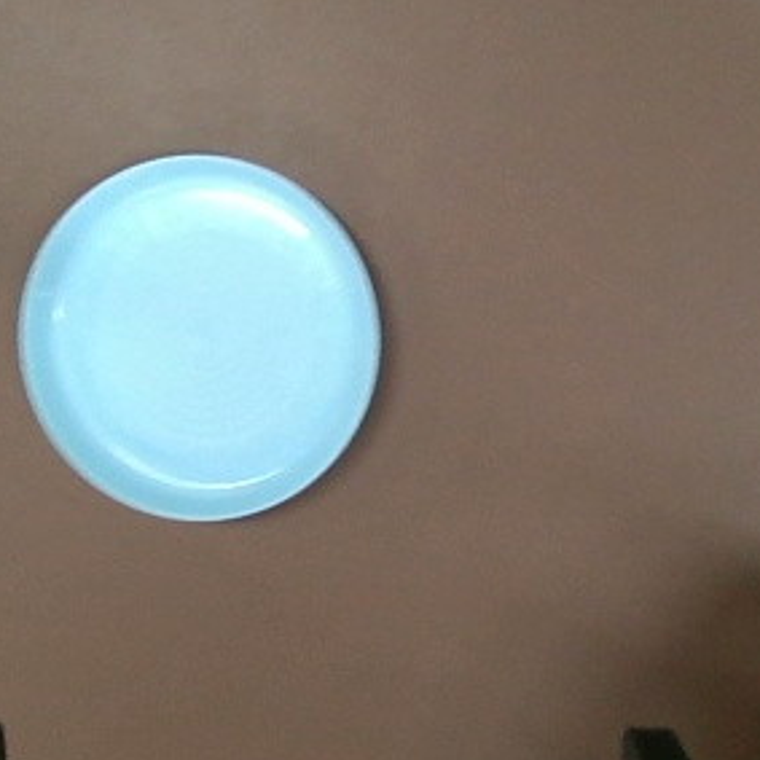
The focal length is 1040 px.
[request] Looking at the picture, what's the actual width of the light blue plate?
1) 28.5 cm 2) 18.8 cm
[reply] 2) 18.8 cm
[request] how far away is the light blue plate from the camera in this shot
1) 54.1 cm 2) 86.5 cm
[reply] 1) 54.1 cm
